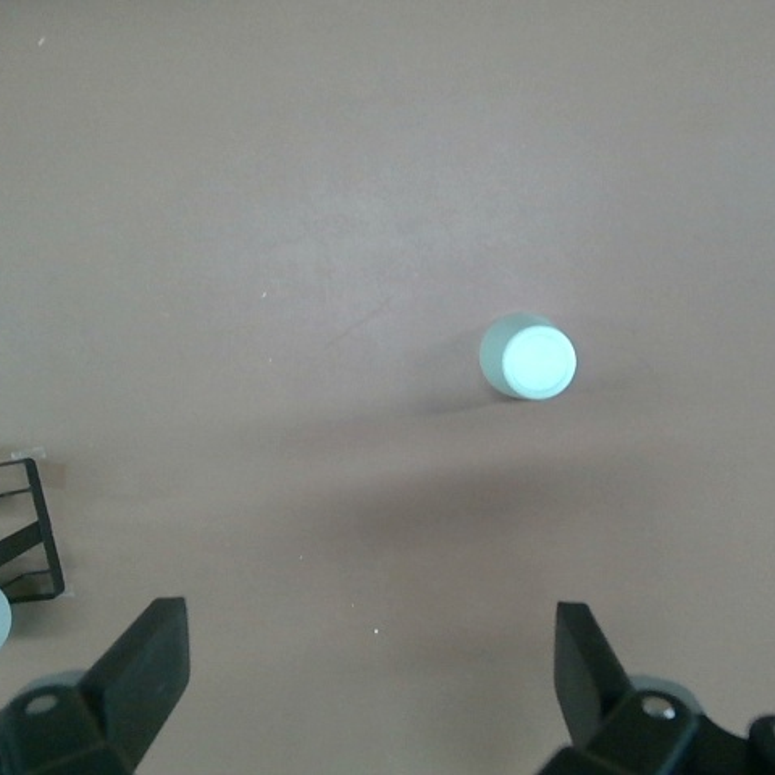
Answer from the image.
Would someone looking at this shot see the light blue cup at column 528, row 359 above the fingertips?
Yes.
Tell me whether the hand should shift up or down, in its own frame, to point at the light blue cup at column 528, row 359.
Move up.
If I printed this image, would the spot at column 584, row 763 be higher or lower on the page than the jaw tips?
In the image, the spot at column 584, row 763 appears lower than the jaw tips.
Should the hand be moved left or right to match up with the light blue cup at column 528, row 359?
My answer: right.
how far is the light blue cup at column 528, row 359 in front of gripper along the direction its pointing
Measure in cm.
Estimated 31.4cm.
